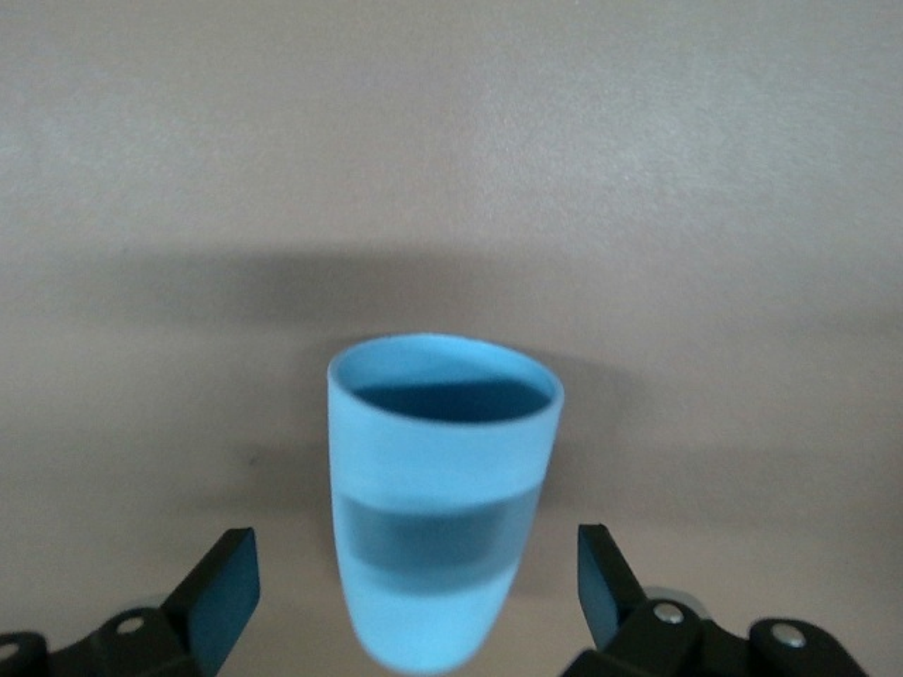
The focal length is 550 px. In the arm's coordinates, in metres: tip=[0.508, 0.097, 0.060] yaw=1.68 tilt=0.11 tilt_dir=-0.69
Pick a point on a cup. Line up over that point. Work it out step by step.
Cup: at (442, 480)
Spot straight below the gripper: (418, 539)
Error right in the image ~ 0.007 m
Error up in the image ~ 0.021 m
Image right, in the arm's axes = (cos(yaw), sin(yaw)) = (cos(1.68), sin(1.68)) = (-0.109, 0.994)
Image up, in the arm's axes = (-sin(yaw), cos(yaw)) = (-0.994, -0.109)
Move = error right * image right + error up * image up = 0.007 * (-0.109, 0.994) + 0.021 * (-0.994, -0.109) = (-0.022, 0.005) m
New position = tip + move = (0.508, 0.097) + (-0.022, 0.005) = (0.486, 0.102) m
Distance to move = sqrt((-0.022)**2 + 0.005**2) = 0.023 m
Already lined up (within 0.02 m)? 0.023 >= 0.02, so no
